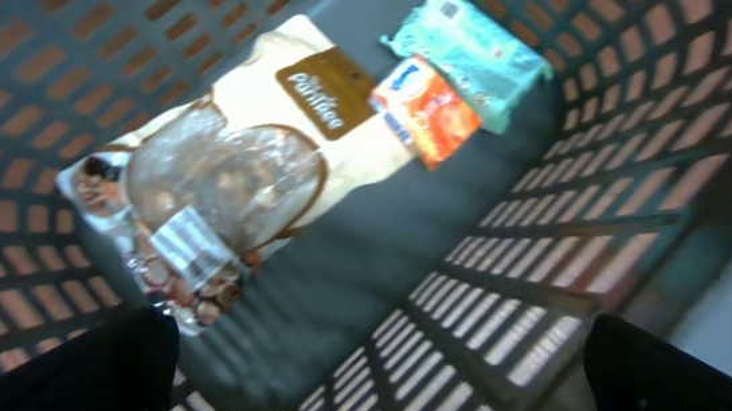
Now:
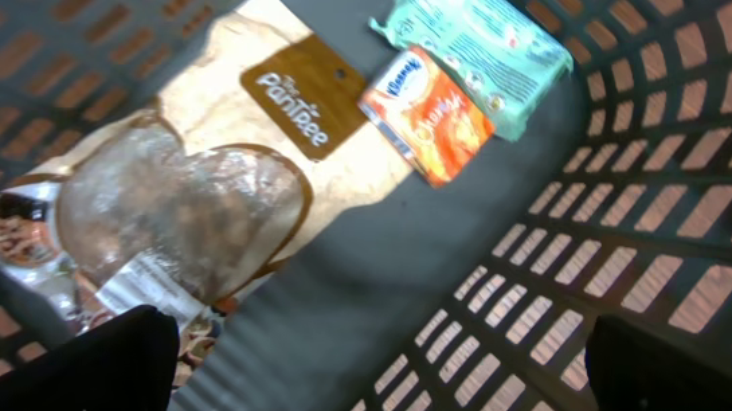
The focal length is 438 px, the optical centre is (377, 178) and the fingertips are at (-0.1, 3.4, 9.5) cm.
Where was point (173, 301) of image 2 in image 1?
[210, 247]
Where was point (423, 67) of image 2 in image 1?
[422, 70]
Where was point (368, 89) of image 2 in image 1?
[376, 86]
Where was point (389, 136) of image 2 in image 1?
[393, 126]
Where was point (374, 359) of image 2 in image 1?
[374, 313]
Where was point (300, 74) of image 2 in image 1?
[322, 75]
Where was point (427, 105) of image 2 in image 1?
[424, 99]
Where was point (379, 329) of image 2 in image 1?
[380, 288]
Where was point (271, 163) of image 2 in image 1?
[296, 140]
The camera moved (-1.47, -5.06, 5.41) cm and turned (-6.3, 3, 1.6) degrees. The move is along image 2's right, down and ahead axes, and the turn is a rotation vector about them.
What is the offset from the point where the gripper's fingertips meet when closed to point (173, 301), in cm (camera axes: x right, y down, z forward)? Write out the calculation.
Same point in image 1: (210, 247)
Lens distortion: small
Corrected for the turn = (210, 247) rotated by (6.3, -3, -1.6) degrees = (187, 204)
Shift in y = 204 − 301 = -97 px
Pixels from centre = 204 − 178 = 26 px
Depth = (focal length × move down − pixels from centre × move ahead) ÷ shift = (438 × (-5.06) − 26 × 5.41) ÷ (-97) = (-2216.28 − 140.66) ÷ (-97) = -2356.94 ÷ (-97) = 24.3 cm
Right of the camera = (x − centre x) × depth ÷ focal length = (173 − 377) × 24.3 ÷ 438 = -11.3 cm
Down from the camera = (y − centre y) × depth ÷ focal length = (301 − 178) × 24.3 ÷ 438 = 6.8 cm
From the fingertips = (right, down, depth) − fingertips = (-11.3, 6.8, 24.3) − (-0.1, 3.4, 9.5) = (-11.2, 3.4, 14.8) cm
Between the fingers? no
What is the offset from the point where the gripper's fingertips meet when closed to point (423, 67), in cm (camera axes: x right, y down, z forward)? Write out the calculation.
Same point in image 1: (422, 70)
Lens distortion: small
Corrected for the turn = (422, 70) rotated by (6.3, -3, -1.6) degrees = (396, 17)
Shift in y = 17 − 67 = -50 px
Pixels from centre = 17 − 178 = -161 px
Depth = (focal length × move down − pixels from centre × move ahead) ÷ shift = (438 × (-5.06) − (-161) × 5.41) ÷ (-50) = (-2216.28 − (-871.01)) ÷ (-50) = -1345.27 ÷ (-50) = 26.9 cm
Right of the camera = (x − centre x) × depth ÷ focal length = (423 − 377) × 26.9 ÷ 438 = 2.8 cm
Down from the camera = (y − centre y) × depth ÷ focal length = (67 − 178) × 26.9 ÷ 438 = -6.8 cm
From the fingertips = (right, down, depth) − fingertips = (2.8, -6.8, 26.9) − (-0.1, 3.4, 9.5) = (2.9, -10.2, 17.4) cm
Between the fingers? no
